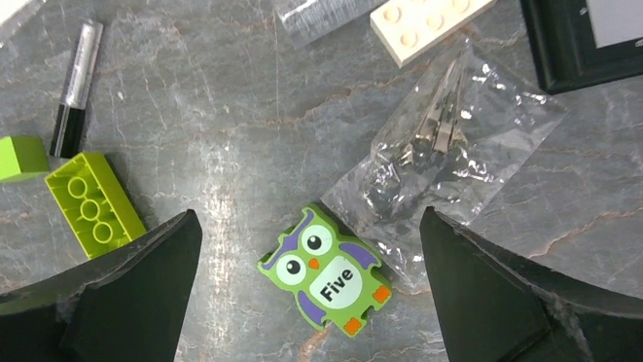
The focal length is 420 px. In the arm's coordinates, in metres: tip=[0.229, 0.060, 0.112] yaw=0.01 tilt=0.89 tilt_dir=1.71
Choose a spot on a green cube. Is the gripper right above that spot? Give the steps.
Green cube: at (14, 156)
Going straight down, the gripper lands at: (336, 199)
Gap right in the image ≈ -0.199 m
Gap up in the image ≈ 0.026 m
Image right, in the arm's axes = (cos(yaw), sin(yaw)) = (cos(0.01), sin(0.01)) = (1.000, 0.010)
Image up, in the arm's axes = (-sin(yaw), cos(yaw)) = (-0.010, 1.000)
Move = gap right × image right + gap up × image up = -0.199 × (1.000, 0.010) + 0.026 × (-0.010, 1.000) = (-0.199, 0.024) m
Goal = tip + move = (0.229, 0.060) + (-0.199, 0.024) = (0.030, 0.084) m
Distance to move = √((-0.199)² + 0.024²) = 0.200 m
Lined up (within 0.02 m)? 0.200 ≥ 0.02, so no
